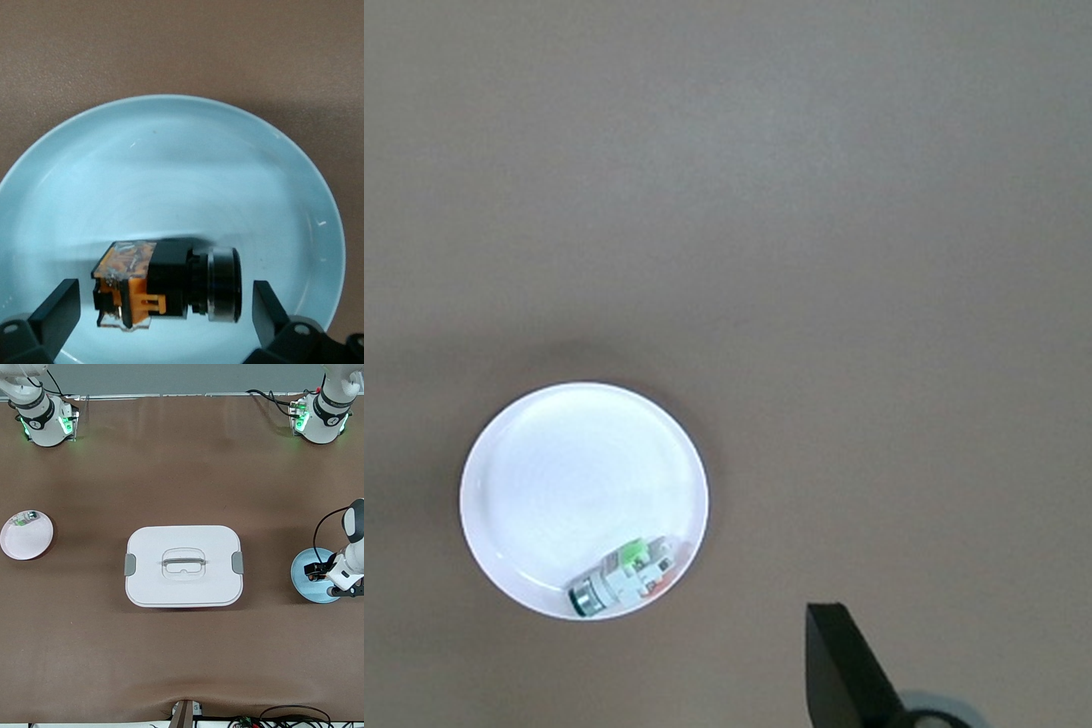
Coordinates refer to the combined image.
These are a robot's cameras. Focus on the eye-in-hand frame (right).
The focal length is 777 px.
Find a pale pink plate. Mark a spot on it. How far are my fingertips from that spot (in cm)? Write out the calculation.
Where the fingertips would meet: at (577, 621), depth ≈ 16.4 cm
Pale pink plate: at (566, 477), depth ≈ 58.5 cm
Forward = object depth - fingertip depth = 58.5 - 16.4 = 42.1 cm
Right of the fingertips ≈ -3.6 cm
Down from the fingertips ≈ 4.4 cm
Straight-line distance = sqrt(forward^2 + right^2 + down^2) = sqrt(42.1^2 + (-3.6)^2 + 4.4^2) = 42.5 cm
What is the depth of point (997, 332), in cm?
57.7
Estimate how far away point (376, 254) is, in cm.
56.2
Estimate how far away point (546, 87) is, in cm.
54.6
